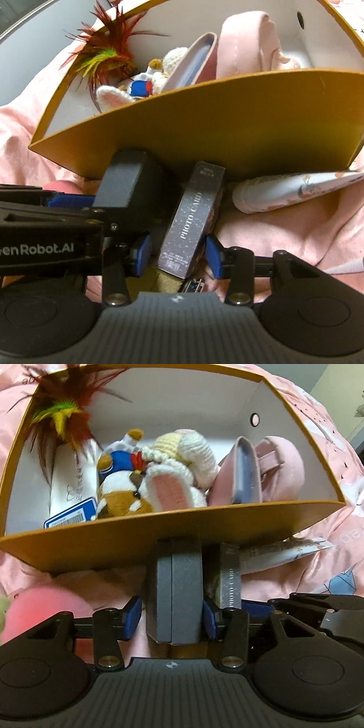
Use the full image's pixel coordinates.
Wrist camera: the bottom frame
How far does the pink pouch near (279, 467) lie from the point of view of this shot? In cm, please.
That's 14.8 cm.
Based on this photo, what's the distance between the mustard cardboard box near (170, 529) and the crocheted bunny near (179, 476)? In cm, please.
Roughly 3.6 cm.
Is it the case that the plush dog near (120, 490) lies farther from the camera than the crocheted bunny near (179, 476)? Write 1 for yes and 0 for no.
1
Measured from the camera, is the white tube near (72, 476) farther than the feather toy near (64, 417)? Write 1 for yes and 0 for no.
1
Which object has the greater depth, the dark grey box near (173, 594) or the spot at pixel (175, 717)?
The farther one is the dark grey box near (173, 594).
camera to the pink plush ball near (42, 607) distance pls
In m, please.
It's roughly 0.115 m from the lens.
